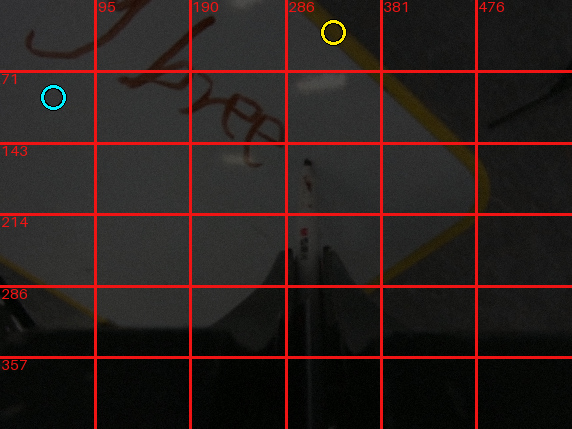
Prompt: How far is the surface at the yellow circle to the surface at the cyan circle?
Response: 5.8 inches

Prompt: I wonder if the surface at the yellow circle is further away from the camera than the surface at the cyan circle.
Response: no

